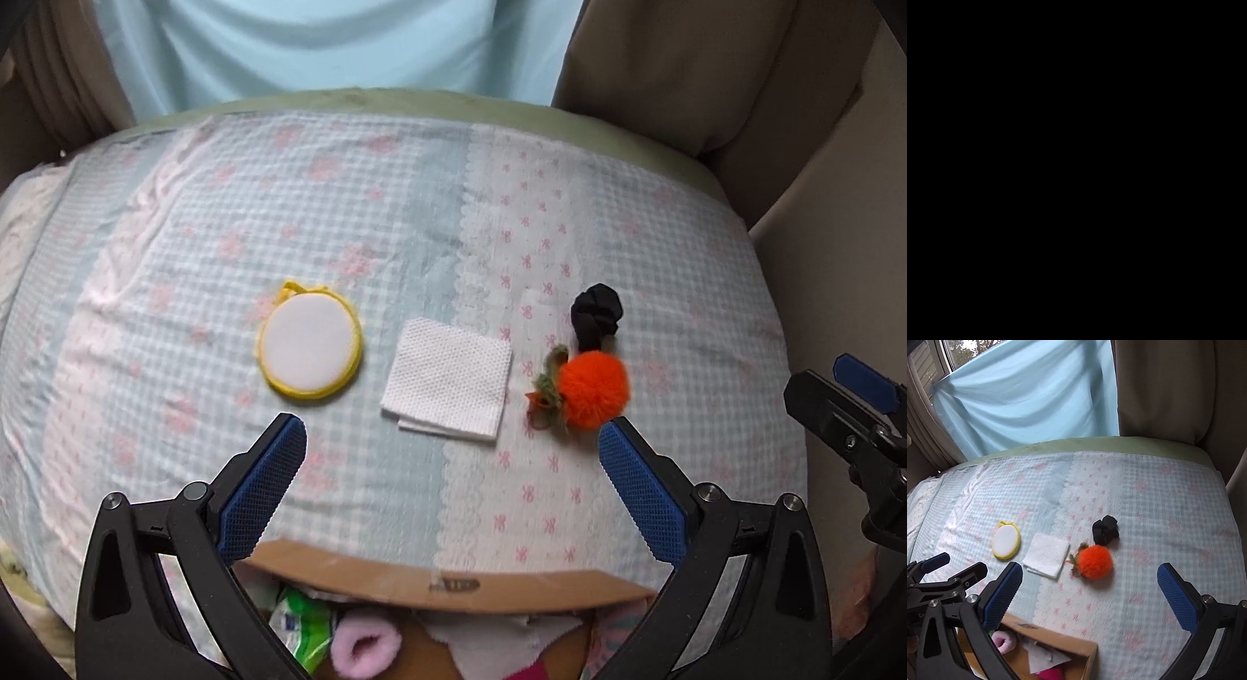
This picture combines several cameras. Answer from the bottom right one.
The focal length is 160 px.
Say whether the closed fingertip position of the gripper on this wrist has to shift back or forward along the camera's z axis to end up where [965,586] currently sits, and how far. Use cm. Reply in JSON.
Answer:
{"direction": "back", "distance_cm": 1.8}

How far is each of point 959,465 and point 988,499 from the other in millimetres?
590

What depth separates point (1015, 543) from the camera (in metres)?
0.412

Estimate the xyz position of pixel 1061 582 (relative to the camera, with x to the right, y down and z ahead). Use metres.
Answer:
(-0.039, 0.167, 0.345)

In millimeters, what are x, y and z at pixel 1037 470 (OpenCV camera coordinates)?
(-146, -148, 573)

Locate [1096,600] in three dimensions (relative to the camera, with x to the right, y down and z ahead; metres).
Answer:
(0.040, 0.193, 0.304)

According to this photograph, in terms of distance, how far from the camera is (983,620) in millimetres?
56

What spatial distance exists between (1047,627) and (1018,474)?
0.523 meters

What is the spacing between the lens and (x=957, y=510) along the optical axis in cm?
60.0

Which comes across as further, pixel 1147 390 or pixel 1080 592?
pixel 1147 390

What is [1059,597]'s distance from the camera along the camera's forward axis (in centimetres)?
32.6

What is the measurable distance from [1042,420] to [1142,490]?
0.712m

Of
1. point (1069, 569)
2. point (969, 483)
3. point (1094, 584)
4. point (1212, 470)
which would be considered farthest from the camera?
point (969, 483)

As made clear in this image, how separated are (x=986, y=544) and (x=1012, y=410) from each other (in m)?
0.765

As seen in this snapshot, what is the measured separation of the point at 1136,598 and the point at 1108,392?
827 millimetres

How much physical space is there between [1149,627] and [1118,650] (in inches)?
3.31

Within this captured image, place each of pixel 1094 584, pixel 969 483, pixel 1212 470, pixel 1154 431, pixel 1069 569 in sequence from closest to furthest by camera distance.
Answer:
pixel 1094 584, pixel 1069 569, pixel 1212 470, pixel 1154 431, pixel 969 483

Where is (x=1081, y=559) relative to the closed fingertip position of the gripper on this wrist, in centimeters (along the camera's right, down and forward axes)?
(-0.3, 5.7, 19.2)

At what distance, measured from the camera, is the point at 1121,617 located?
269mm

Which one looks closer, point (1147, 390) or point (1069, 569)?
point (1069, 569)

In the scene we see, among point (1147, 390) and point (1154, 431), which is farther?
point (1154, 431)

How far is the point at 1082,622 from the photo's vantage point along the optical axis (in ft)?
0.927

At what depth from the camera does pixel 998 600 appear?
2.87 inches

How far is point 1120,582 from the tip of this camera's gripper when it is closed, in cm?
23.2

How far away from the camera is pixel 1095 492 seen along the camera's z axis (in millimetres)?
458

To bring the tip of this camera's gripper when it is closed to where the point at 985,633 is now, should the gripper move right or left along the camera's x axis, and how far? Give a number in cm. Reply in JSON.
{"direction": "left", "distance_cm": 5.2}

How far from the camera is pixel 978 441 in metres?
0.988
